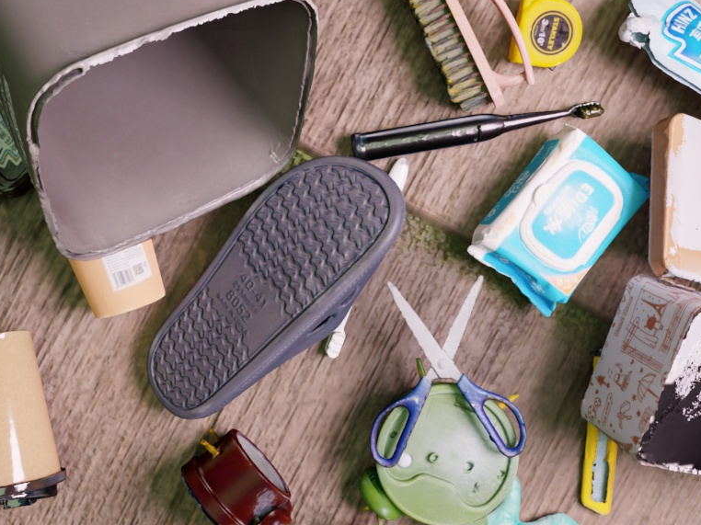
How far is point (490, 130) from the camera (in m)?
0.693
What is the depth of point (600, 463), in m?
0.720
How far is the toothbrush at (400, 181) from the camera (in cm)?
71.3
